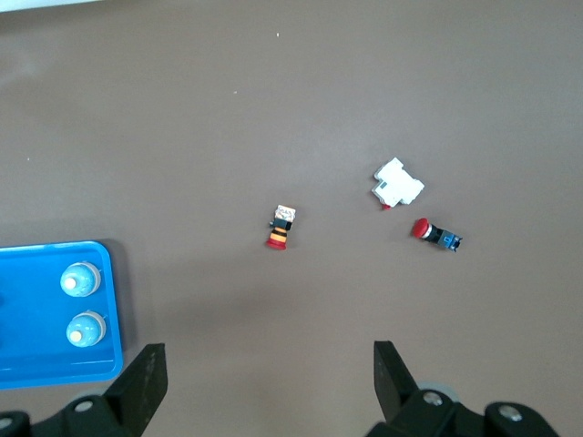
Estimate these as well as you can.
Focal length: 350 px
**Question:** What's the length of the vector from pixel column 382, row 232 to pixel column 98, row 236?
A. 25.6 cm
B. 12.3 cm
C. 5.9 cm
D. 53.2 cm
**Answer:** D

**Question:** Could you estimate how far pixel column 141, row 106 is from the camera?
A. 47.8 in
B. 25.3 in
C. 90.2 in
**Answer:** B

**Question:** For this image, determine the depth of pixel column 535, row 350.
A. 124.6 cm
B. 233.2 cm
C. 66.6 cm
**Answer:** C

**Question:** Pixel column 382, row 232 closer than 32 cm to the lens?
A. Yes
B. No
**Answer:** B

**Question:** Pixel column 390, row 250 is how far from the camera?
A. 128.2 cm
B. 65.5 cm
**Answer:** B

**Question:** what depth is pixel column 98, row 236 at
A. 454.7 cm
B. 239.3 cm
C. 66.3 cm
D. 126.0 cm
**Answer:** C

